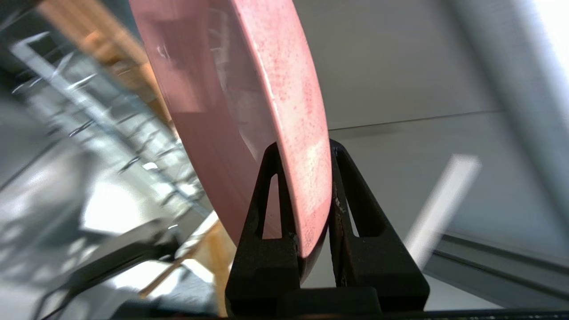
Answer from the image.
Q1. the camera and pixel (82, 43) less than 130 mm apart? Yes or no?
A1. no

